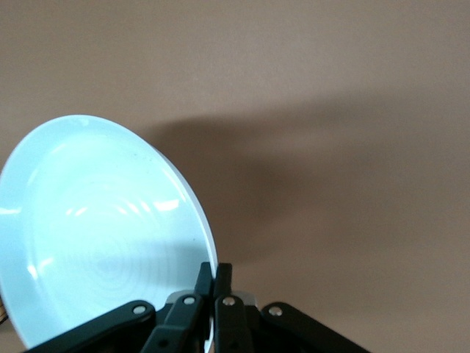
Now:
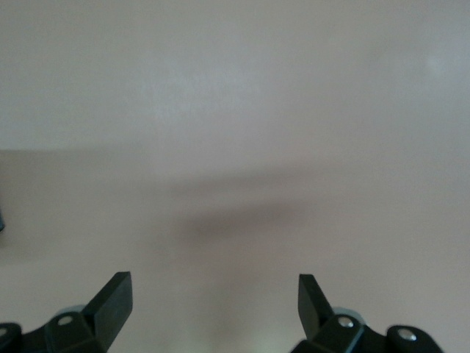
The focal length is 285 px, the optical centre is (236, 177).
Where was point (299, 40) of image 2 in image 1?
[434, 33]
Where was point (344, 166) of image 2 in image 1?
out of view
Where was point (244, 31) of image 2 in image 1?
[325, 26]
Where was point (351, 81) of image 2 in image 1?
out of view
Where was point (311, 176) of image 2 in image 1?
[433, 265]
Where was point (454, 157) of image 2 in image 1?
out of view
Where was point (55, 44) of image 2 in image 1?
[29, 78]
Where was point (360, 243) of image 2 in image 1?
out of view
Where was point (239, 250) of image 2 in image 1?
out of view
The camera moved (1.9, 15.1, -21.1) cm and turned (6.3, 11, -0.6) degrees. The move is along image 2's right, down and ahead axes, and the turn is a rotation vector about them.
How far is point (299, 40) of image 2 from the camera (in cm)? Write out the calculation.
Same point in image 1: (434, 33)
Lens distortion: small
Corrected for the turn = (434, 33) rotated by (-6.3, -11, 0.6) degrees = (356, 84)
Shift in x = 356 − 299 = 57 px
Pixels from centre = 356 − 236 = 120 px
Depth = (focal length × move right − pixels from centre × move ahead) / shift = (285 × 1.9 − 120 × (-21.1)) / 57 = (541.5 − (-2532)) / 57 = 3073.5 / 57 = 53.9 cm
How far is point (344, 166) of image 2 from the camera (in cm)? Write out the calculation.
Same point in image 1: out of view, so can't triangulate
Estimated depth ≈ 58.2 cm
